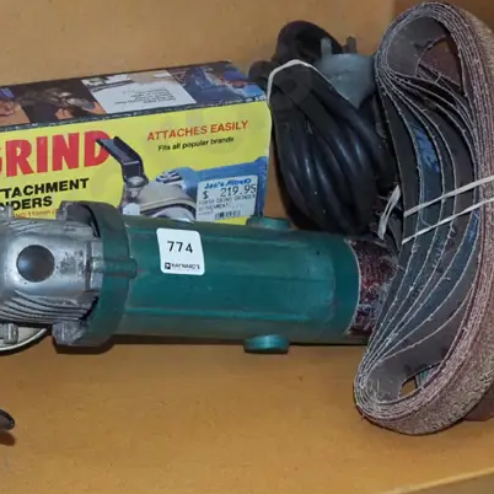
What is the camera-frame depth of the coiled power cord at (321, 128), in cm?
75.4
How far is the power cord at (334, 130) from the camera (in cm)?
75.4
